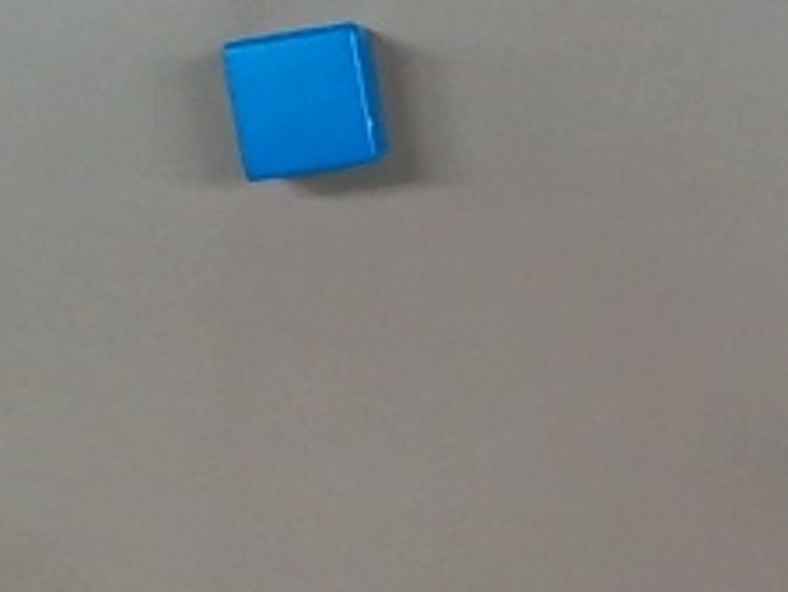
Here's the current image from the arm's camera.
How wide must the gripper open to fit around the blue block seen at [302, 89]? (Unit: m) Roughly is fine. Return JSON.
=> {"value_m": 0.05}
